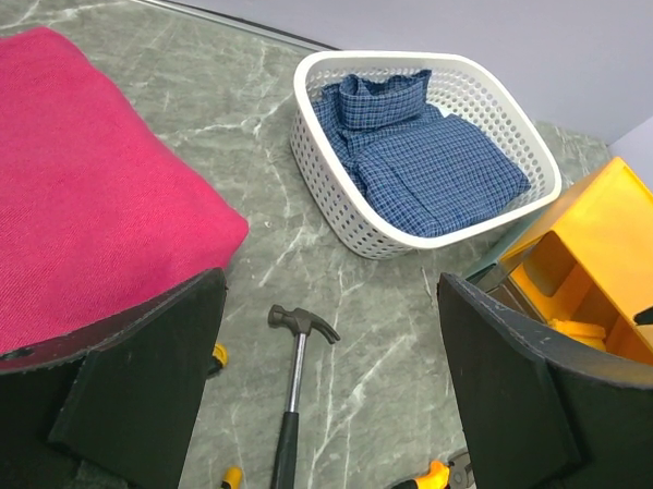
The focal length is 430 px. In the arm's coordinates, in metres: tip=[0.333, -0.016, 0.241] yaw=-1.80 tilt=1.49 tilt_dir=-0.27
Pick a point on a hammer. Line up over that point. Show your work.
Hammer: at (299, 320)
Where the gripper would land: (205, 406)
Gap right in the picture ≈ 0.063 m
Gap up in the picture ≈ 0.074 m
Picture right, in the arm's axes = (cos(yaw), sin(yaw)) = (cos(-1.80), sin(-1.80)) = (-0.227, -0.974)
Picture up, in the arm's axes = (-sin(yaw), cos(yaw)) = (0.974, -0.227)
Move = gap right × picture right + gap up × picture up = 0.063 × (-0.227, -0.974) + 0.074 × (0.974, -0.227) = (0.058, -0.078) m
Goal = tip + move = (0.333, -0.016) + (0.058, -0.078) = (0.391, -0.094) m
Length of the move = √(0.058² + (-0.078)²) = 0.097 m
Lined up before moving (within 0.02 m)? 0.097 ≥ 0.02, so no
